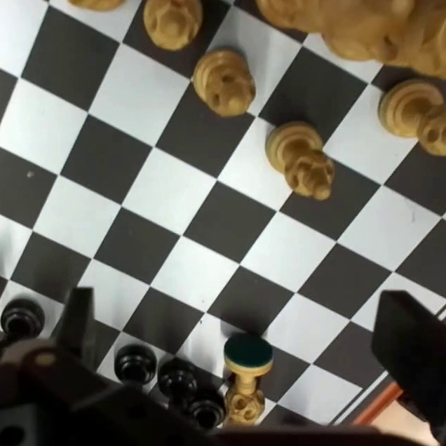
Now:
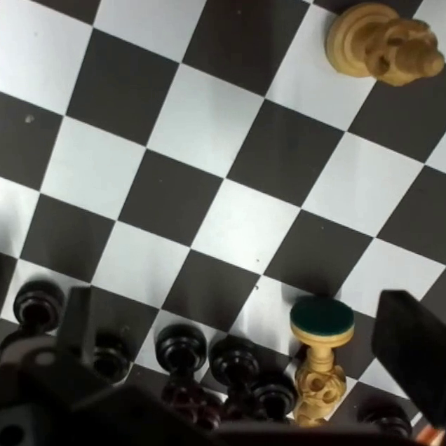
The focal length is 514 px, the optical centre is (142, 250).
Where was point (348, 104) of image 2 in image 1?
[280, 191]
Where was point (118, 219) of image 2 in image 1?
[94, 257]
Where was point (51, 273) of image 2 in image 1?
[34, 294]
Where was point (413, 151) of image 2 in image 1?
[328, 231]
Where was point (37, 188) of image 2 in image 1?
[30, 227]
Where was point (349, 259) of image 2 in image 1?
[275, 307]
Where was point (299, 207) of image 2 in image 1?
[238, 264]
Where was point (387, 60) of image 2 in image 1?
[297, 179]
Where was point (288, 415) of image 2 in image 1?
[218, 426]
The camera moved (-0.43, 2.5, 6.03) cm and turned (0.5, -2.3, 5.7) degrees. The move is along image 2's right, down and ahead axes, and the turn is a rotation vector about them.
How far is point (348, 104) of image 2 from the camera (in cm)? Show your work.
In image 1: (280, 191)
Lens distortion: small
With the camera's turn undone = (280, 191) rotated by (-0.5, 2.3, -5.7) degrees = (296, 180)
Shift in y = 180 − 104 = 76 px
Pixels from centre = 180 − 250 = -70 px
Depth = (focal length × move down − pixels from centre × move ahead) ÷ shift = (514 × 2.5 − (-70) × 6.03) ÷ 76 = (1285 − (-422.1)) ÷ 76 = 1707.1 ÷ 76 = 22.5 cm
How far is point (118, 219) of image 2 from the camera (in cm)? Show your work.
In image 1: (94, 257)
Lens distortion: small
With the camera's turn undone = (94, 257) rotated by (-0.5, 2.3, -5.7) degrees = (116, 265)
Shift in y = 265 − 219 = 46 px
Pixels from centre = 265 − 250 = 15 px
Depth = (focal length × move down − pixels from centre × move ahead) ÷ shift = (514 × 2.5 − 15 × 6.03) ÷ 46 = (1285 − 90.45) ÷ 46 = 1194.55 ÷ 46 = 26.0 cm
